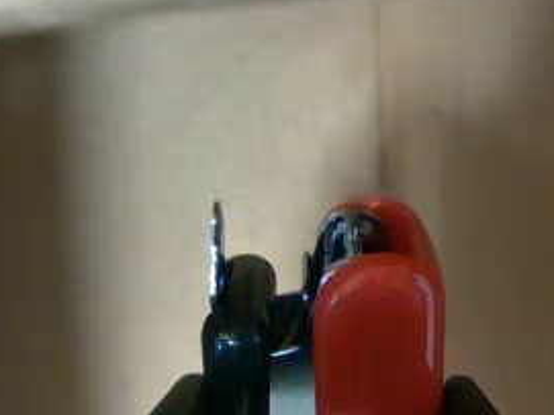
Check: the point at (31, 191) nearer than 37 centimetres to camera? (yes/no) yes
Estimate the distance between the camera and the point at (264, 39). 14.7 centimetres
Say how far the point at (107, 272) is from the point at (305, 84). 6.4 centimetres
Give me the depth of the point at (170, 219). 15.8 centimetres
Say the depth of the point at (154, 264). 16.2 centimetres
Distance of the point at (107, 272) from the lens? 16.0 centimetres
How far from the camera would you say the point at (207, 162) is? 15.5 centimetres
